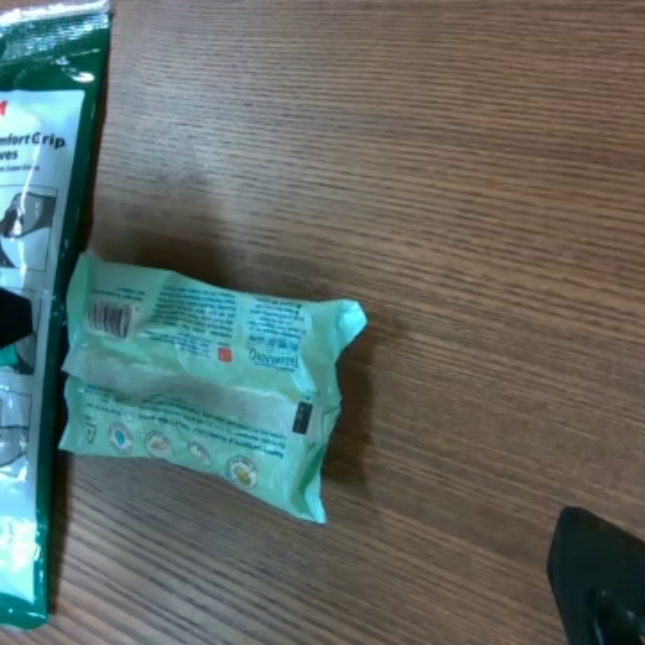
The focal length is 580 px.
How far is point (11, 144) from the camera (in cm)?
27.3
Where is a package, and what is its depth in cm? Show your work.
Position in the image: (201, 386)
Endpoints: (184, 465), (220, 289)
Span in pixels = sqrt((220 - 184)^2 + (465 - 289)^2) = 180 px
Real span: about 6.6 cm
Distance from the camera = focal length * real span / span in pixels = 580 * 6.6 / 180 = 21.3 cm
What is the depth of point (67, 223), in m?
0.266
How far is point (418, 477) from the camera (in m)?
0.208
